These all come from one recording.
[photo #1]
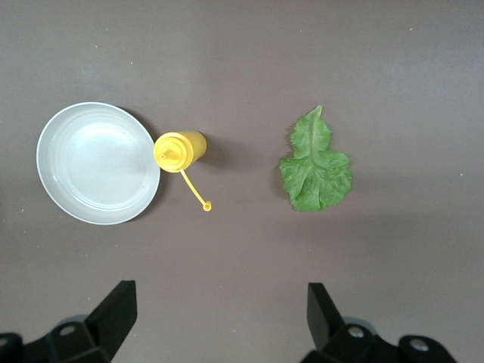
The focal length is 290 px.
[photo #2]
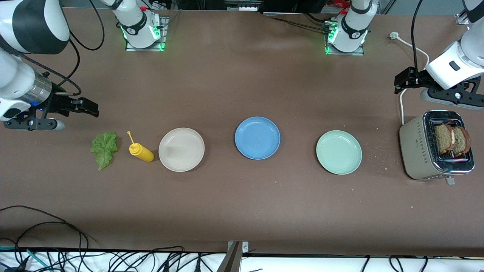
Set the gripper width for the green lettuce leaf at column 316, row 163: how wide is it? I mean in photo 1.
93 millimetres
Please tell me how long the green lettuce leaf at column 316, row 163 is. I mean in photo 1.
144 millimetres
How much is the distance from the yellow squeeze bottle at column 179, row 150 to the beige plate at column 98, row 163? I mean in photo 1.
225 millimetres
